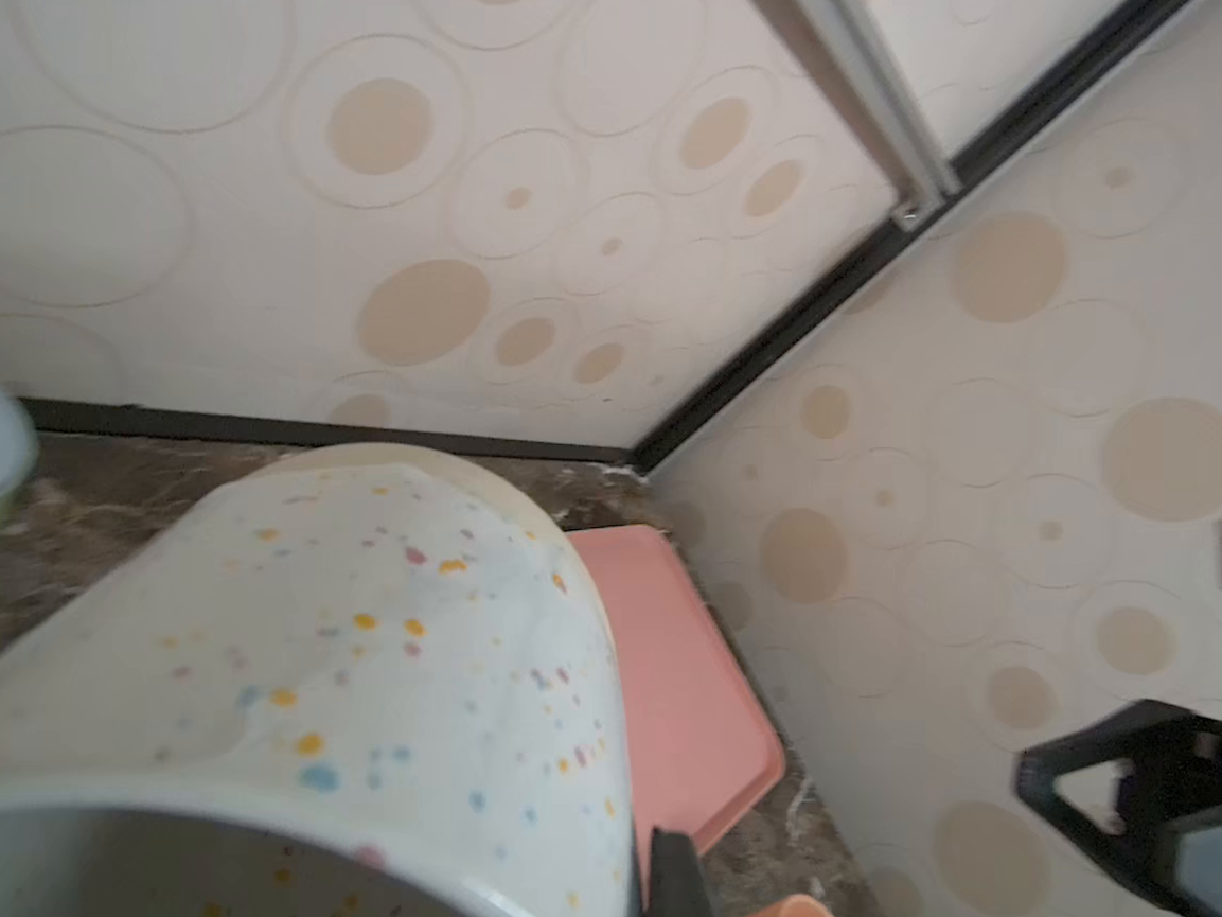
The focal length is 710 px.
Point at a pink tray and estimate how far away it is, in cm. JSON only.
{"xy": [702, 740], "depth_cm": 63.8}
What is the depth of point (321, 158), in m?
0.397
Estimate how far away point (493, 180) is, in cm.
47.0
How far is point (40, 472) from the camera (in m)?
0.370
